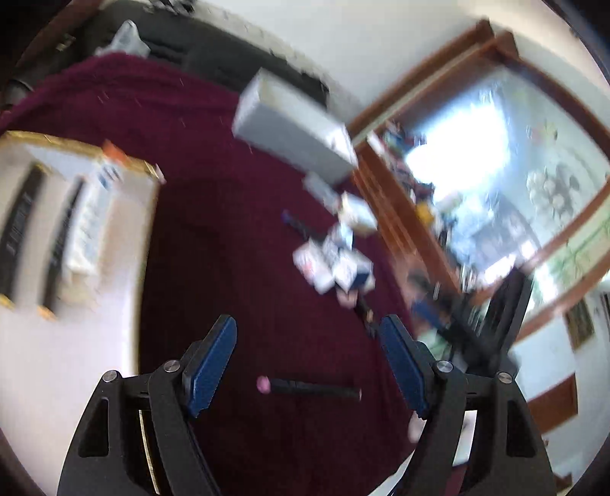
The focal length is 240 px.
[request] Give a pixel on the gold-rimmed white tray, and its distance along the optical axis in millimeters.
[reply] [125, 243], 153 millimetres
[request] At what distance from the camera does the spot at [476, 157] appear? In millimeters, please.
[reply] 1065 millimetres
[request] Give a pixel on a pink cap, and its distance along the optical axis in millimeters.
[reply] [264, 385], 199 millimetres
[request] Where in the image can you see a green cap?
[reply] There isn't a green cap in this view.
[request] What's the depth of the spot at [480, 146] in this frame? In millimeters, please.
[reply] 1067 millimetres
